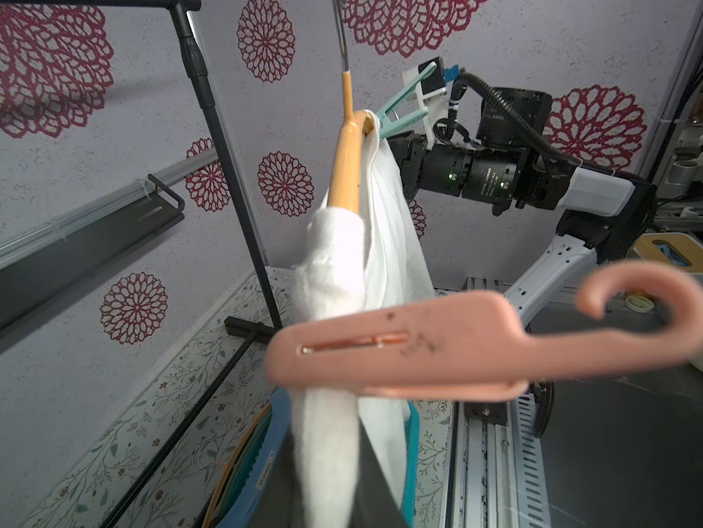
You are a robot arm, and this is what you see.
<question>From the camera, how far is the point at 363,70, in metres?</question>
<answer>Maybe 0.706 metres.</answer>
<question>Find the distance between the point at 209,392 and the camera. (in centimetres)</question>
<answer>I'd say 66.3 centimetres.</answer>
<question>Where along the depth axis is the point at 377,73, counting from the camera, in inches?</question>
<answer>The depth is 27.6 inches.</answer>
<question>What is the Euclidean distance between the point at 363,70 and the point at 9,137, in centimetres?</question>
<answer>It's about 69.1 centimetres.</answer>
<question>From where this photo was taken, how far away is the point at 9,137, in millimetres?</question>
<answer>Roughly 451 millimetres from the viewpoint.</answer>
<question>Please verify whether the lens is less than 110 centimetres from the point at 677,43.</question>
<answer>Yes.</answer>
